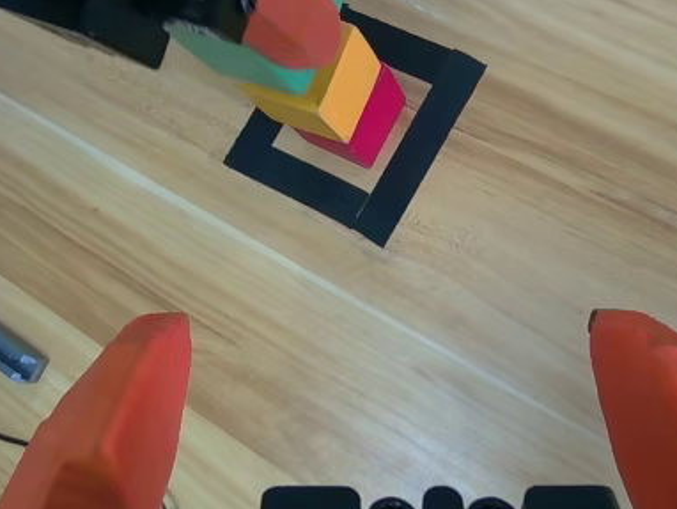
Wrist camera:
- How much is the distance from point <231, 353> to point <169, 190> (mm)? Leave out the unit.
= 98
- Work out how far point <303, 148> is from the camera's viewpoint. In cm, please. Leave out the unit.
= 36.4
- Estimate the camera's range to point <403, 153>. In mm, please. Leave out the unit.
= 347
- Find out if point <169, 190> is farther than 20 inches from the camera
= nope
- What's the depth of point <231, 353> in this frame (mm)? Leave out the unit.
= 355
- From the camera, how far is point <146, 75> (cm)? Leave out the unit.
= 40.4
